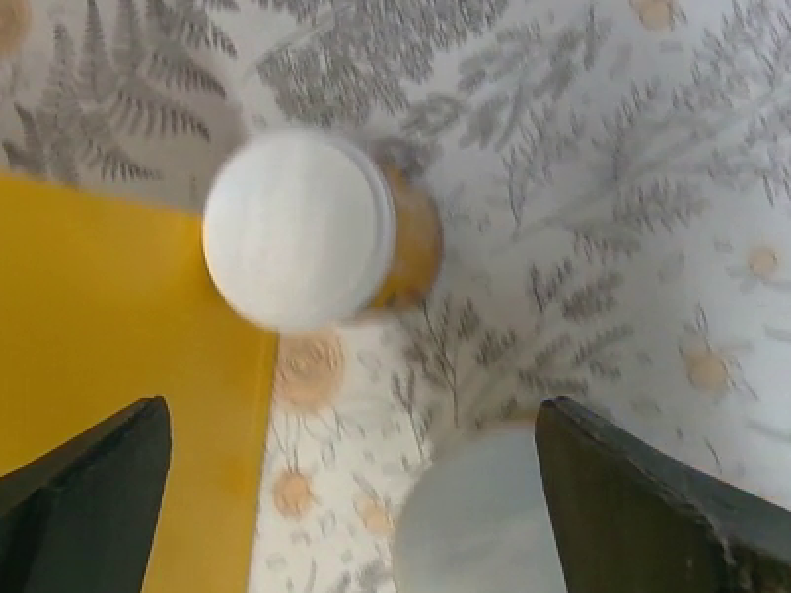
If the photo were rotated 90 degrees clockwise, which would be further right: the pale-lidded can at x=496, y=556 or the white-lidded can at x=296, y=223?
The white-lidded can.
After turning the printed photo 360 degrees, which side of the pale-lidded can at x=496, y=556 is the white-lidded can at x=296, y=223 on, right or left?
Left.
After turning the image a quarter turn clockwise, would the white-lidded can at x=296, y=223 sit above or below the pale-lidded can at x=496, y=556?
Above.
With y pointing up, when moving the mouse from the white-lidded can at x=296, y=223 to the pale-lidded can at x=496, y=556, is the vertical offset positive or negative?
Negative.
